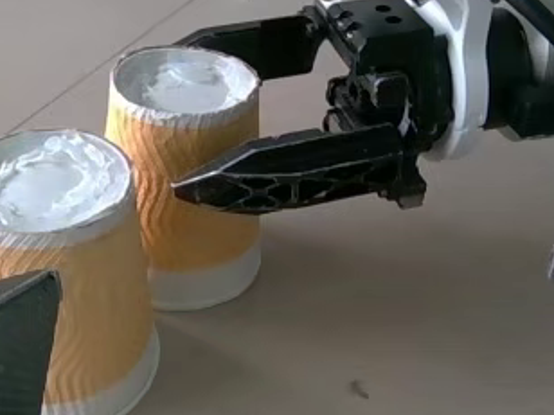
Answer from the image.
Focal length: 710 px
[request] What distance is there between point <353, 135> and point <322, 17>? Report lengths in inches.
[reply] 2.6 in
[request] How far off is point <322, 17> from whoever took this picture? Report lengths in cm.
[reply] 29.0 cm
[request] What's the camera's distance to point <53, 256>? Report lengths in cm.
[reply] 19.9 cm
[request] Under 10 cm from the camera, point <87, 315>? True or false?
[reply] false
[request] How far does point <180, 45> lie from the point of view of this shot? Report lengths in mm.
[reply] 267 mm
